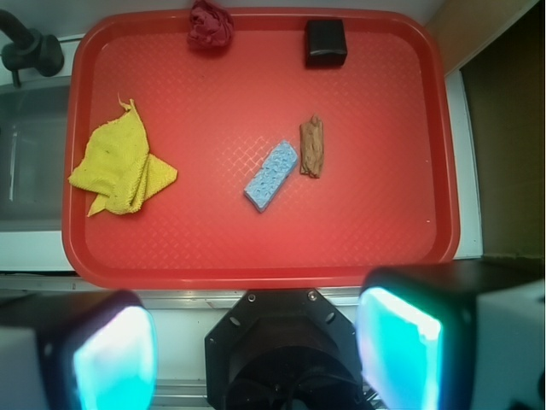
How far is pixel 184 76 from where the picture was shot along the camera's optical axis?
30.9 cm

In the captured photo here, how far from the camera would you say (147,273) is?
0.925 feet

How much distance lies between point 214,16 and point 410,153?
10.37 inches

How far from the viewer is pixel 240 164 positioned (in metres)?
0.301

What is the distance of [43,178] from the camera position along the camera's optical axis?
0.967 ft

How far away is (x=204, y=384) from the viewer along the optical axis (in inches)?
10.94

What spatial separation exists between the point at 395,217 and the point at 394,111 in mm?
120

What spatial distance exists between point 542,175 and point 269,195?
0.820 ft

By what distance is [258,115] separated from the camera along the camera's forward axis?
1.008 feet

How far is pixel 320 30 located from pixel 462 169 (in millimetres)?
224

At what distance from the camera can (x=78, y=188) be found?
0.287m

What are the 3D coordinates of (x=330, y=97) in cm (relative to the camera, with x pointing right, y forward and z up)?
(8.0, 31.2, 12.4)

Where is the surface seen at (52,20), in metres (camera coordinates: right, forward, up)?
(-0.243, 0.297, 0.221)

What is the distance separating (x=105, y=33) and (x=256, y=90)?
189 millimetres

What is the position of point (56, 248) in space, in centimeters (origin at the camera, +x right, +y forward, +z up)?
(-21.6, 28.8, -4.2)

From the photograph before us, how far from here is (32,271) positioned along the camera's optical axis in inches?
11.25

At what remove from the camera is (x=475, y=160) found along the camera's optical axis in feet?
1.021

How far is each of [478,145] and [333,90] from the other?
0.591 feet
